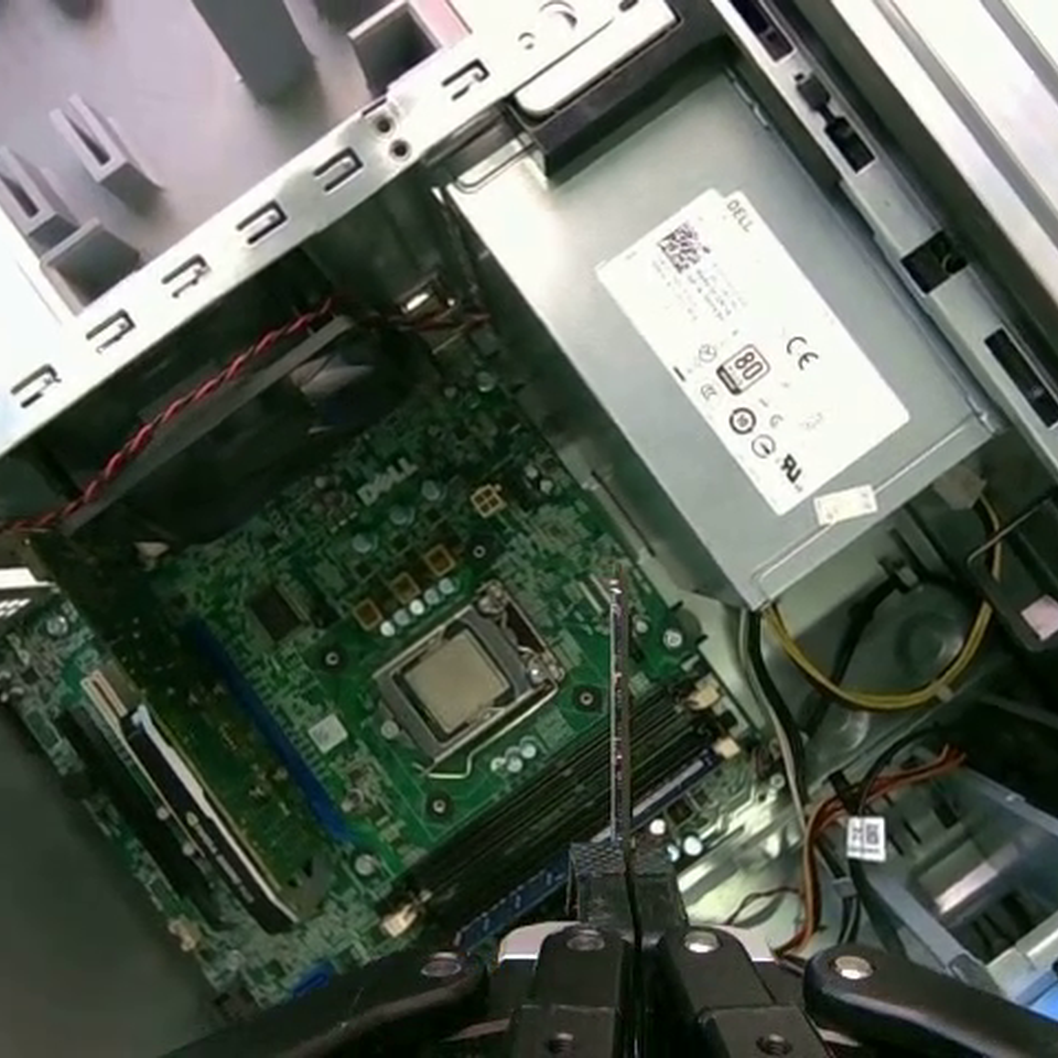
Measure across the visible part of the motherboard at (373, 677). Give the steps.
True size ≈ 24.3 cm
Edges: (107, 831), (617, 537)
Apparent size = sqrt((617 - 107)^2 + (831 - 537)^2) = 589 px
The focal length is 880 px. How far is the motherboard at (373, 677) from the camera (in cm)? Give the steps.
Depth = focal length * true size / apparent size = 880 * 24.3 / 589 = 36.3 cm
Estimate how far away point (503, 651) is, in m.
0.355
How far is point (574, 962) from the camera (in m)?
0.105
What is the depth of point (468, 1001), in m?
0.100
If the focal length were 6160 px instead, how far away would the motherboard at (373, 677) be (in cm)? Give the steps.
Depth = focal length * true size / apparent size = 6160 * 24.3 / 589 = 254.1 cm
